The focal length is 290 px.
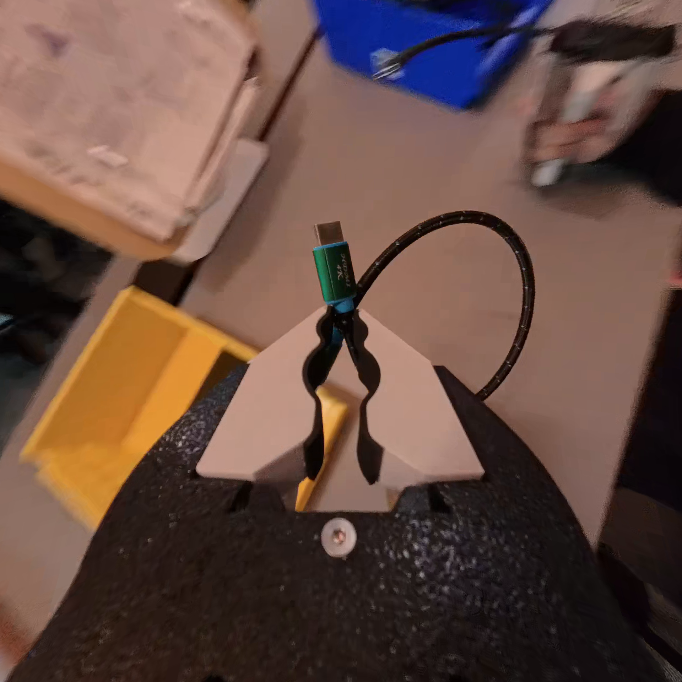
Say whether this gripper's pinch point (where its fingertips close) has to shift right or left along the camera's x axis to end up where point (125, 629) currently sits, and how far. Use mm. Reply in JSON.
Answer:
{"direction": "left", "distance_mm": 30}

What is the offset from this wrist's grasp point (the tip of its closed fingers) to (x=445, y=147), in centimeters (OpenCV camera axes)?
(14.9, -26.0, 25.3)

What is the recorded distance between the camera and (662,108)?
0.923 ft

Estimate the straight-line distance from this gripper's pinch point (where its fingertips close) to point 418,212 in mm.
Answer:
309

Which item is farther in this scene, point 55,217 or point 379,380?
point 55,217

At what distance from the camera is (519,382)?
32.0 cm

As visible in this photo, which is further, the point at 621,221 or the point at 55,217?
the point at 621,221

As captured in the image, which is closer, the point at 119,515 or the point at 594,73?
the point at 119,515

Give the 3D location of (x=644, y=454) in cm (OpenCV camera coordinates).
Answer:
(35.5, 13.3, 33.5)

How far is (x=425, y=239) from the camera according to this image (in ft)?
1.254

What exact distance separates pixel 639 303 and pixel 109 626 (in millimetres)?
455

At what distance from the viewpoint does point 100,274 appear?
1.487m

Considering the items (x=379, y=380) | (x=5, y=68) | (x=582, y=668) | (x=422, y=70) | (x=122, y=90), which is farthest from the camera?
(x=422, y=70)

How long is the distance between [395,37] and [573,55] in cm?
25.7

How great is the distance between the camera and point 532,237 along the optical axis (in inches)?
13.86

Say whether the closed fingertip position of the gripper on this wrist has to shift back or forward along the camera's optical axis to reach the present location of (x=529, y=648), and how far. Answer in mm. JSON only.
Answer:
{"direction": "back", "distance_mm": 114}

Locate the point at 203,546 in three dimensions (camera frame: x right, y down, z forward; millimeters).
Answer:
(-23, 35, 49)

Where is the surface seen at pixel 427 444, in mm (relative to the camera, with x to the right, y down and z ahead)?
(21, 26, 71)

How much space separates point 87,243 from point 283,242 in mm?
1766

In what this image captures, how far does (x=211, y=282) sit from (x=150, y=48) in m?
0.261

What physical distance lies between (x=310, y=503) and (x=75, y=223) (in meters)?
0.391

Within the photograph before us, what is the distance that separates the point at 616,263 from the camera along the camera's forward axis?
32.4 centimetres

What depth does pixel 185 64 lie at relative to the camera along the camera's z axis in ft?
1.072

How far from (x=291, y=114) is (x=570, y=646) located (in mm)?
628

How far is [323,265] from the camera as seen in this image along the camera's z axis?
135mm

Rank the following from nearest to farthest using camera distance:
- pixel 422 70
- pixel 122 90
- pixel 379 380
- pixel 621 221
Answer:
pixel 379 380 < pixel 122 90 < pixel 621 221 < pixel 422 70

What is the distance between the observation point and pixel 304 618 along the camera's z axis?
0.135 feet
